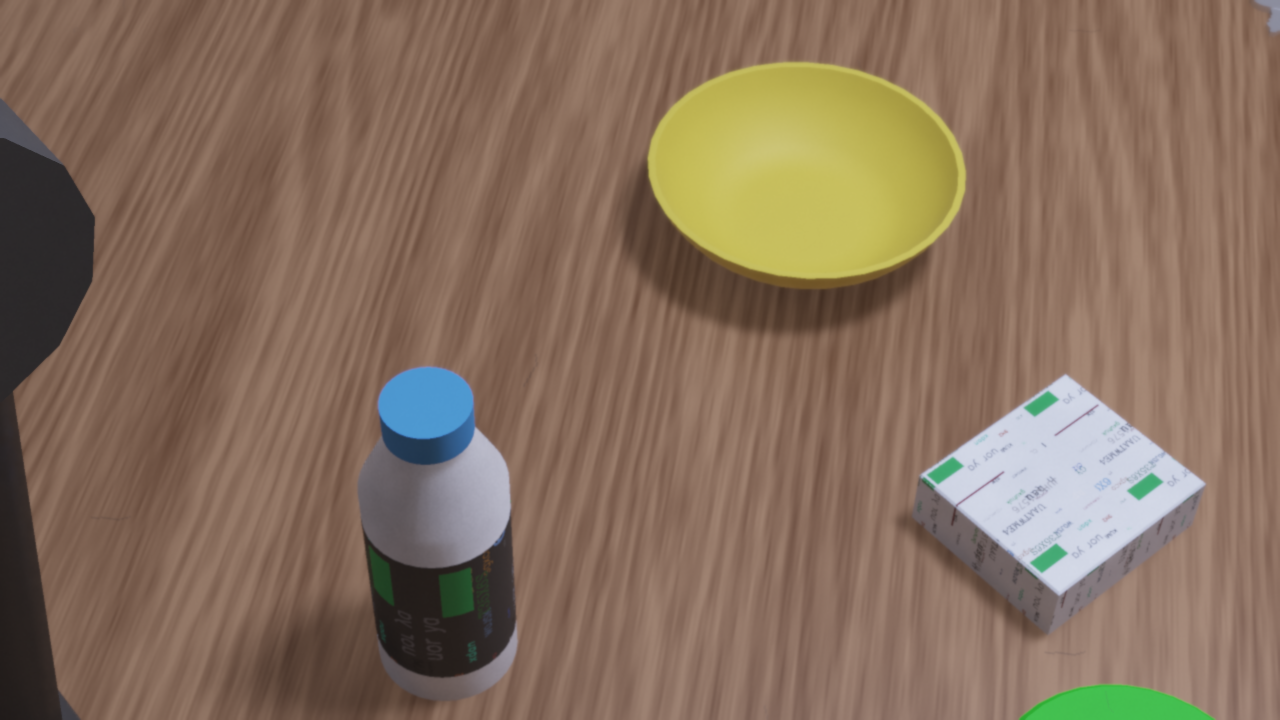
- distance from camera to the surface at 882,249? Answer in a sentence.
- It's about 35.2 inches away.
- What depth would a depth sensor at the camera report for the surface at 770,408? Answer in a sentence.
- I'd estimate 33.1 inches.
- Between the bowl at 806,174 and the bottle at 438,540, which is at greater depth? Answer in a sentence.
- The bowl is further away.
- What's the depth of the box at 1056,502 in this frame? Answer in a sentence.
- That's 30.6 inches.
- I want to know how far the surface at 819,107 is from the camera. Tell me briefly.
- Maybe 36.8 inches.
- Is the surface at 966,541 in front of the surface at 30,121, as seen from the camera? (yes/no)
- yes
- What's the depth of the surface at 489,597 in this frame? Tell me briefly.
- About 28.0 inches from the camera.
